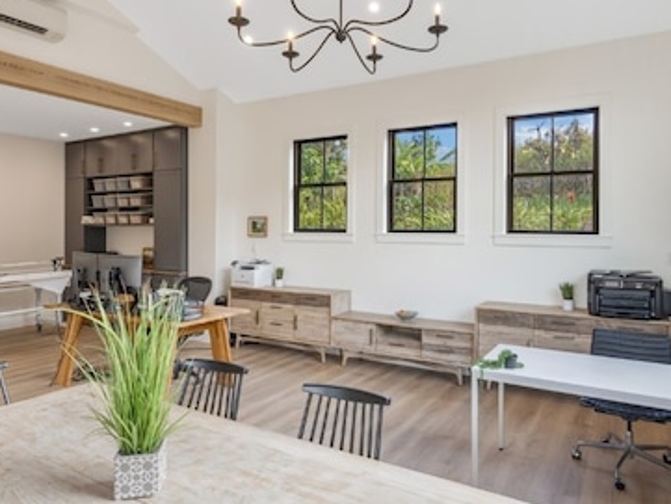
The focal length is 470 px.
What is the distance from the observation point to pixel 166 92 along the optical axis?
570cm

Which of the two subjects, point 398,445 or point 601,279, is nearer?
point 398,445

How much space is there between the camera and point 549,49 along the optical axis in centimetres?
430

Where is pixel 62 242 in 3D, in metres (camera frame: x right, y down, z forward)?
(-4.42, -0.18, 7.83)

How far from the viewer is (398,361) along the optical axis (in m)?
5.07

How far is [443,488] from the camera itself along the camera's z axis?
1449 millimetres

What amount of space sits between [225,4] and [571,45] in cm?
331

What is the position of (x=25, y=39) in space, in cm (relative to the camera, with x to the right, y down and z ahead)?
(-285, -196, 431)

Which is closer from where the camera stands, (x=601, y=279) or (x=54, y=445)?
(x=54, y=445)

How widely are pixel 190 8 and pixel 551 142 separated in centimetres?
384

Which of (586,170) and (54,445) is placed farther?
(586,170)

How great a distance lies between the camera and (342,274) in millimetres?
5671

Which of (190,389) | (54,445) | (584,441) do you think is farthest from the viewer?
(584,441)

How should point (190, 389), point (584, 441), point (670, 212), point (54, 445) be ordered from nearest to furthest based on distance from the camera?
1. point (54, 445)
2. point (190, 389)
3. point (584, 441)
4. point (670, 212)

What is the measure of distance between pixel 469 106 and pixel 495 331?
7.38ft

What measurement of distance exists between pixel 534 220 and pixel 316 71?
289 cm

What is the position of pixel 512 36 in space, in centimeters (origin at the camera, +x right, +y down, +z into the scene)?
(165, -201, 424)

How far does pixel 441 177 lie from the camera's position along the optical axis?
5.03 meters

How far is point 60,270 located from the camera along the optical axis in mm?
6268

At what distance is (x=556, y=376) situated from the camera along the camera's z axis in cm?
260

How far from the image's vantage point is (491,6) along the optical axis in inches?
156

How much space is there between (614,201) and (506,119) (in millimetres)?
1250

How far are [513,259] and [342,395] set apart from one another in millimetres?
3182
